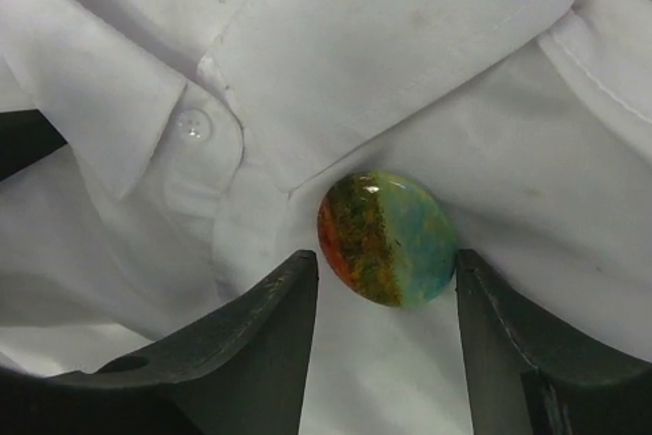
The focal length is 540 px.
- Pushed sideways the short way to the frame's border, which border does the garment at x=630, y=154 hit, left or right?
a. left
b. right
- b
- Would a small move of the gripper to the camera's right take it farther from the top button at x=193, y=121?
a. yes
b. no
- a
- Should someone behind the camera, looking the same way, grab the top button at x=193, y=121 with their left or right hand if they want to reach across their body?
a. right
b. left
- a
